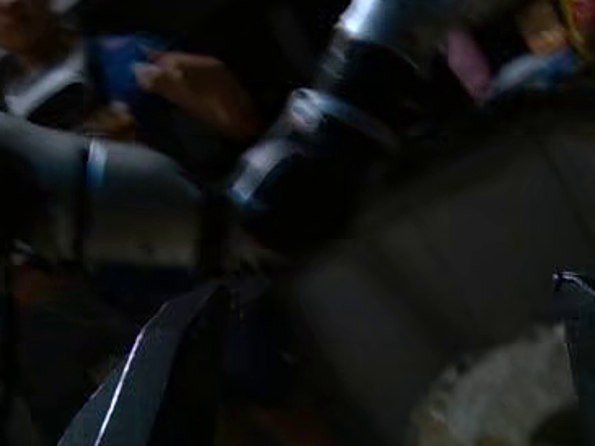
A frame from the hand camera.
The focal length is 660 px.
Relative to the camera, the surface at column 465, row 425 sits at a depth of 92 cm.
Between the surface at column 365, row 17 and the surface at column 468, row 443, the one that comes first in depth is the surface at column 365, row 17.
The surface at column 473, row 443 lies at roughly 91 cm from the camera.
The surface at column 365, row 17 and the surface at column 473, row 443 sit about 72 cm from each other.
The depth of the surface at column 457, row 430 is 93 cm.
